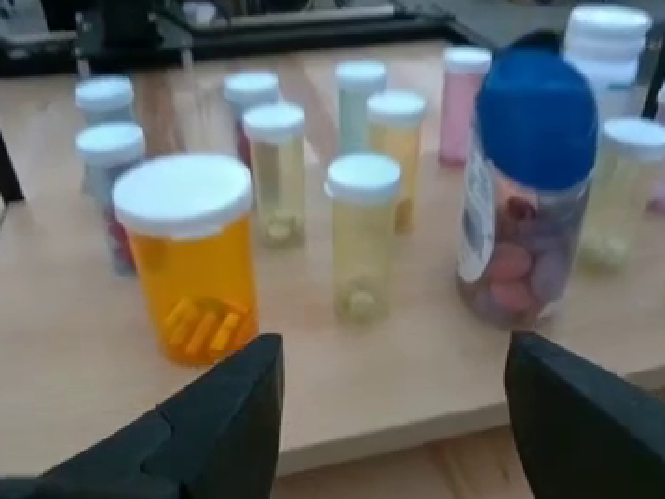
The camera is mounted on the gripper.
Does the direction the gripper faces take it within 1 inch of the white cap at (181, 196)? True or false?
False
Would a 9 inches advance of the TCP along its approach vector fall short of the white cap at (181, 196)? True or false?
False
